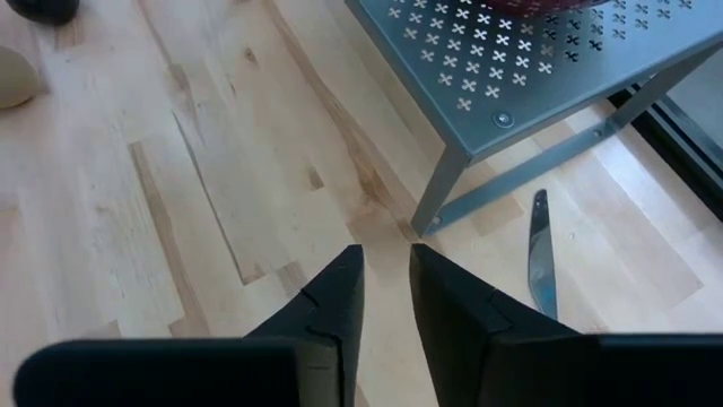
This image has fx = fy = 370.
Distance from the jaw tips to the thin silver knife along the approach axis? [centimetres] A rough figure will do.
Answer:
15 centimetres.
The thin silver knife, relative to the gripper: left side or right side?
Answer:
Right.
